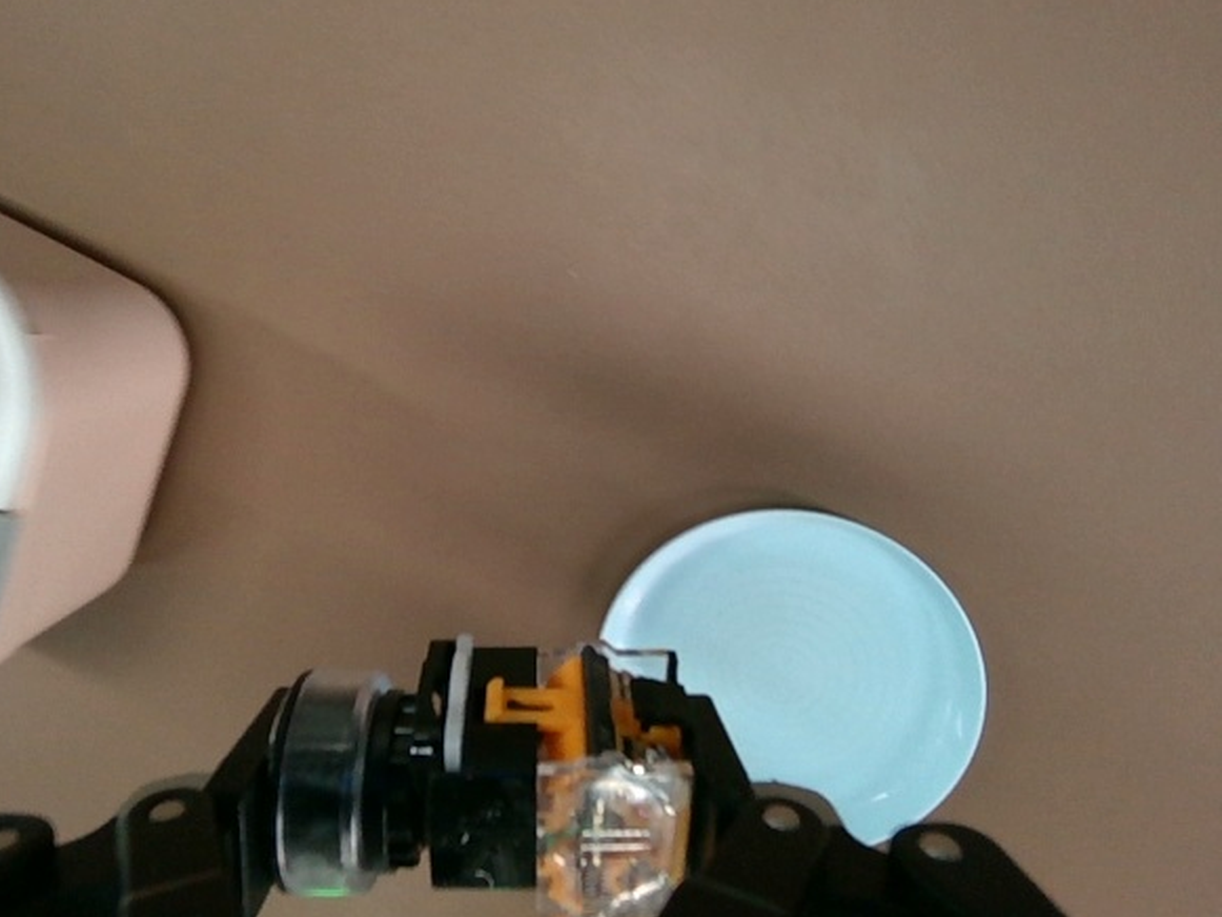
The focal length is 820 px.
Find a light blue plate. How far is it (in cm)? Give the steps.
Location: (836, 659)
Endpoints: (688, 530), (956, 782)
Apparent size = √((956 - 688)² + (782 - 530)²) = 368 px
Real size ≈ 17.6 cm
Depth = focal length · real size / apparent size = 820 · 17.6 / 368 = 39.2 cm
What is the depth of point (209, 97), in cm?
42.1
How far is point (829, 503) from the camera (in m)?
0.396
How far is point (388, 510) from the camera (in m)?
0.444
